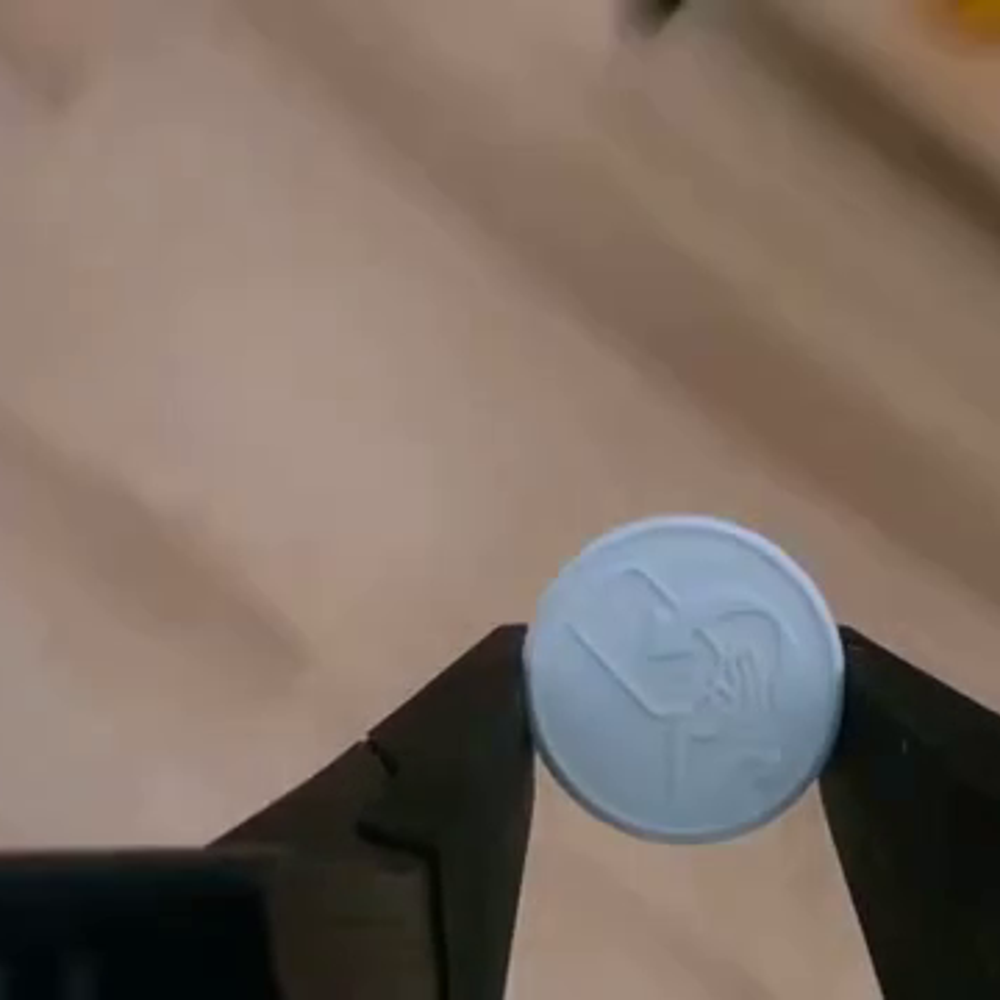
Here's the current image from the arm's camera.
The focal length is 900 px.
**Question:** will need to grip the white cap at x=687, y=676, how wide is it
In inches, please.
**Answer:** Roughly 1.3 in

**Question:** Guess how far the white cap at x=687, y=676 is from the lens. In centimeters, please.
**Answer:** Roughly 8.9 cm

